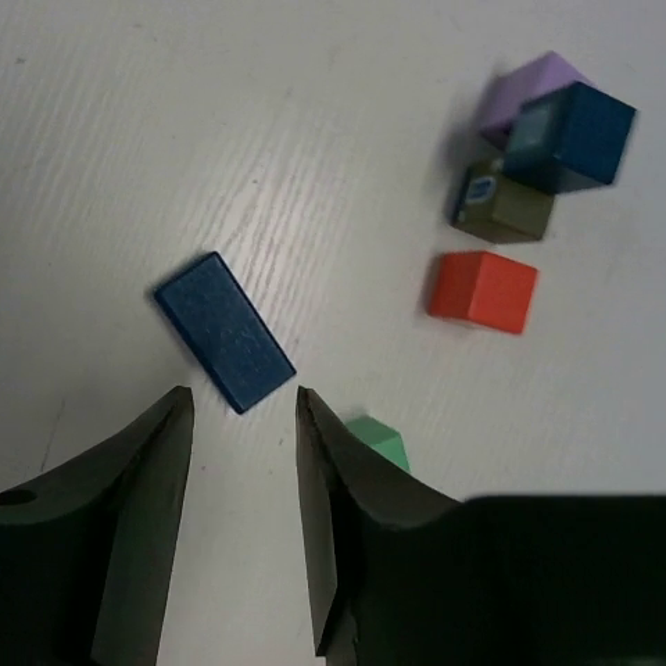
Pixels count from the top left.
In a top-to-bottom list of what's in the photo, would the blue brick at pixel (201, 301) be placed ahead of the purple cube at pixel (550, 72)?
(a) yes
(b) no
(b)
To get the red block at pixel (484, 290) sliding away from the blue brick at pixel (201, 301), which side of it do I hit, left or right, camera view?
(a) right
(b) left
(b)
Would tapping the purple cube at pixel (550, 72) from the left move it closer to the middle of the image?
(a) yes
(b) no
(b)
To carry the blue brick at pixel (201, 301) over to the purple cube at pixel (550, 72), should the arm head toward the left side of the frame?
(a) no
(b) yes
(a)
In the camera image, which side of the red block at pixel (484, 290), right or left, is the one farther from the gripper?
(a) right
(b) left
(a)
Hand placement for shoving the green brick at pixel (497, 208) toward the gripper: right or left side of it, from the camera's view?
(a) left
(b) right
(b)
